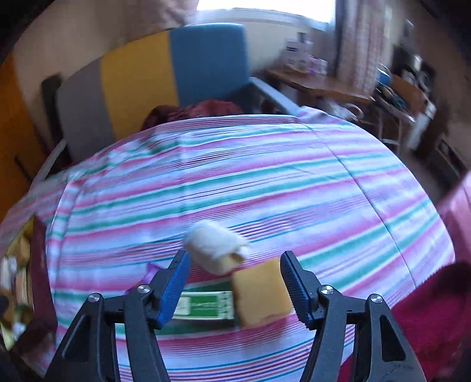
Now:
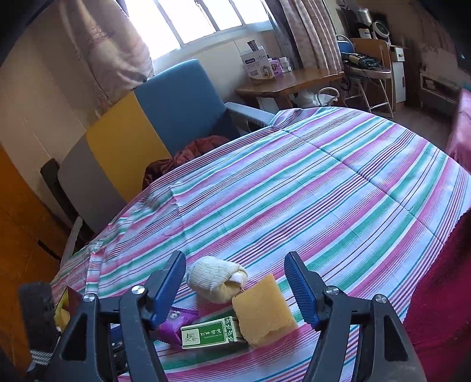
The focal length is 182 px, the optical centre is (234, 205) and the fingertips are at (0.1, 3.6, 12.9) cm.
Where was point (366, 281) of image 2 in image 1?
[351, 290]
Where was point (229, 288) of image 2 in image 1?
[231, 261]
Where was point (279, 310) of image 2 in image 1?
[282, 296]
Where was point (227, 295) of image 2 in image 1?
[227, 267]
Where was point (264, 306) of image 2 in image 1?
[268, 288]
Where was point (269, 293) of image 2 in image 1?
[274, 277]
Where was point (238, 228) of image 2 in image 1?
[244, 201]
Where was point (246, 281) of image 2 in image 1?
[248, 257]
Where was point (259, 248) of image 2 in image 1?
[263, 228]
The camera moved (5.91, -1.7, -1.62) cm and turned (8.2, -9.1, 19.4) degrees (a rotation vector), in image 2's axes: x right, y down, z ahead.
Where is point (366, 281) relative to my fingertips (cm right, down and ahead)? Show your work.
Same point in image 1: (351, 290)
Lens distortion: too large to triangulate
Estimated depth ≈ 15.9 cm
Right of the camera ≈ 15.6 cm
Down from the camera ≈ 9.0 cm
Offset = (right, down, depth) - fingertips = (15.6, 9.0, 15.9) - (0.1, 3.6, 12.9) = (15.5, 5.4, 3.0) cm
Between the fingers? no
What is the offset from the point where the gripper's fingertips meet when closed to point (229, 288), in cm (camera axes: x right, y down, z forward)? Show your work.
Same point in image 1: (231, 261)
Lens distortion: small
With the camera's turn undone = (231, 261) rotated by (-8.2, 9.1, -19.4) degrees = (285, 284)
Shift in x = 285 - 229 = 56 px
Pixels from centre = 285 - 234 = 51 px
Depth = (focal length · move right - pixels from centre · move ahead) / shift = (182 · 5.91 - 51 · (-1.62)) / 56 = (1075.62 - (-82.62)) / 56 = 1158.24 / 56 = 20.7 cm
Right of the camera ≈ -0.6 cm
Down from the camera ≈ 10.2 cm
Offset = (right, down, depth) - fingertips = (-0.6, 10.2, 20.7) - (0.1, 3.6, 12.9) = (-0.7, 6.6, 7.8) cm
Between the fingers? no
